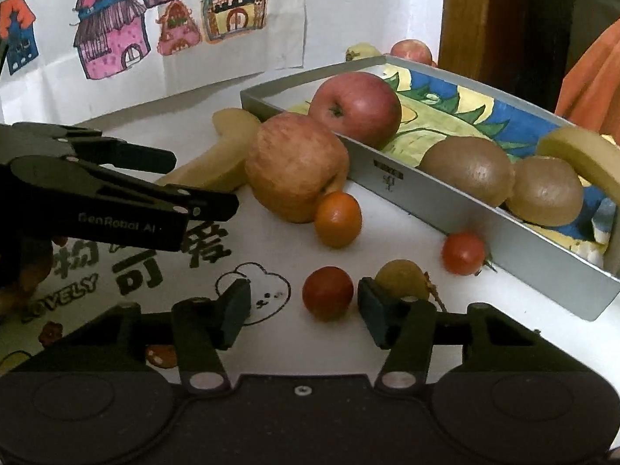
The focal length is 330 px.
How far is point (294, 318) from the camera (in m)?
0.159
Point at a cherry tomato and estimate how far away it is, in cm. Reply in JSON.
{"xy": [463, 254], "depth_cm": 16.4}
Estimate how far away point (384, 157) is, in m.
0.201
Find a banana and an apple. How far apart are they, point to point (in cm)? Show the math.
Banana: at (217, 169), depth ~ 22.2 cm
Apple: at (359, 106), depth ~ 22.2 cm
Offset in the image plane ~ 10.8 cm
Depth offset = 22.2 - 22.2 = 0.0 cm
Distance = sqrt(offset in the image plane**2 + depth offset**2) = sqrt(10.8**2 + 0.0**2) = 10.8 cm
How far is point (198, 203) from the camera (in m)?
0.167
